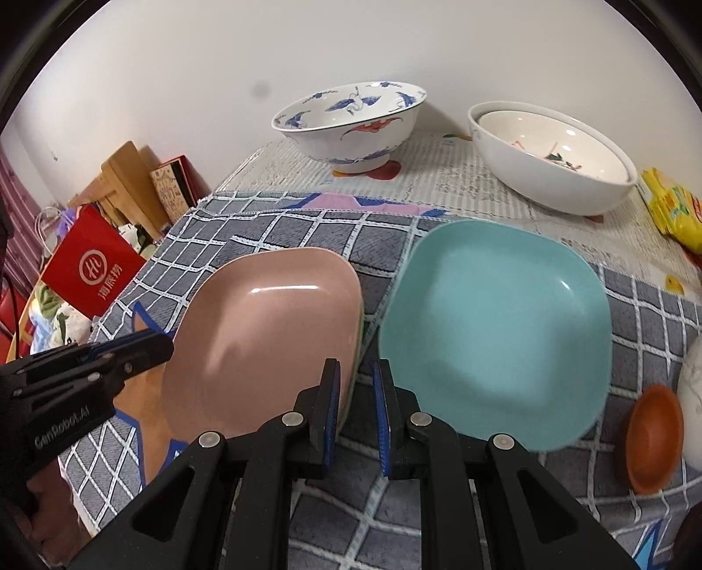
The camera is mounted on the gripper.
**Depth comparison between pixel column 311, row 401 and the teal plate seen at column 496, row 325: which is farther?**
The teal plate seen at column 496, row 325.

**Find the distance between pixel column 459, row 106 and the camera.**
28.4 cm.

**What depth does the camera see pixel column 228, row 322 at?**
19.0 cm.

